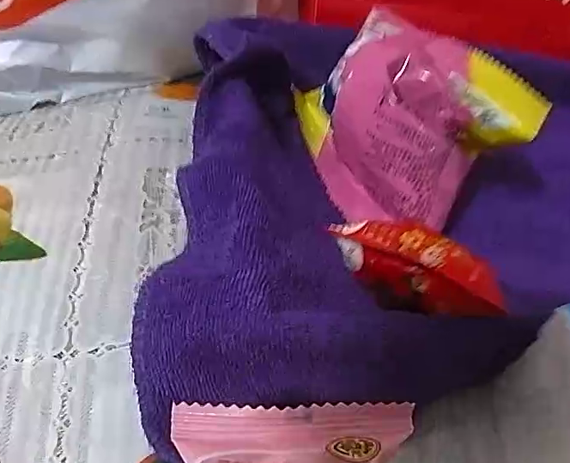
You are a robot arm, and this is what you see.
The spot at pixel (x=209, y=21) and the spot at pixel (x=524, y=294): which of them is farther from the lens?

the spot at pixel (x=209, y=21)

Which one is deeper in the image, the spot at pixel (x=470, y=93) or the spot at pixel (x=284, y=292)?

the spot at pixel (x=470, y=93)

Verify: the spot at pixel (x=64, y=434) has smaller depth from the camera than the spot at pixel (x=84, y=311).

yes

what is distance of the spot at pixel (x=166, y=368) to the camera

5.7 inches

Distance of the spot at pixel (x=524, y=294) relative to the spot at pixel (x=64, y=434)?

7.2 inches

